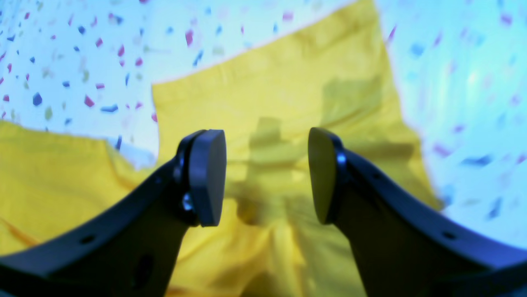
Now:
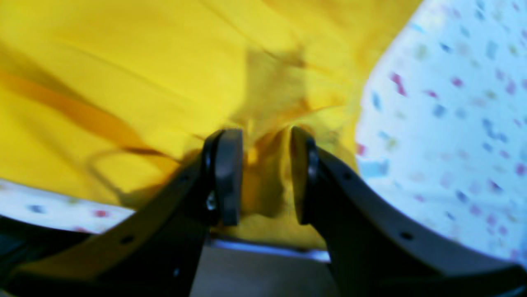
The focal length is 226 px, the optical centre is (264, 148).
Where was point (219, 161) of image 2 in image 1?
on the gripper
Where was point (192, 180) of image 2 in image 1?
on the gripper
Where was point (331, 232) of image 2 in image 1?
on the gripper
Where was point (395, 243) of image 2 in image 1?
on the gripper
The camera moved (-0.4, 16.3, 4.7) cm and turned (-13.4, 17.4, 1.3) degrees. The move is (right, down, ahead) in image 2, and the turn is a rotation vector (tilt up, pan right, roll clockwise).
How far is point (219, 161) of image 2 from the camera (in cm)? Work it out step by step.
In image 1: it moves with the camera, so can't triangulate
Depth ~ 8.3 cm
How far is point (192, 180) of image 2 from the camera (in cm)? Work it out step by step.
In image 1: it moves with the camera, so can't triangulate
Depth ~ 8.1 cm
